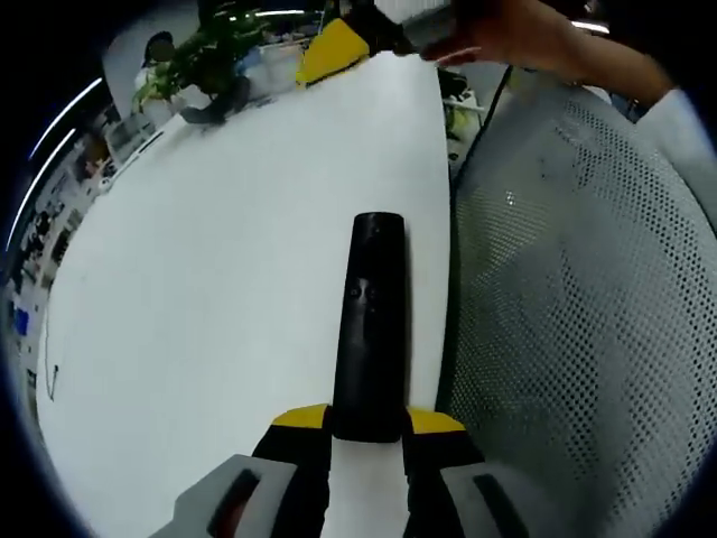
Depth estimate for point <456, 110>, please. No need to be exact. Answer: approx. 0.74 meters
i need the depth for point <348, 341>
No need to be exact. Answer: approx. 0.12 meters
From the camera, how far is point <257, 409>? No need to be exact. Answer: approx. 0.12 meters
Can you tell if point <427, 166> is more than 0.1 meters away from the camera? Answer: yes
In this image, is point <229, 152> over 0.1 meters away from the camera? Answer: yes
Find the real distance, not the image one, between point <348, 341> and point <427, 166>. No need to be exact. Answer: approx. 0.19 meters
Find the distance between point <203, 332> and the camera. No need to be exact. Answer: approx. 0.14 meters
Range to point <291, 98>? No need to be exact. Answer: approx. 0.35 meters
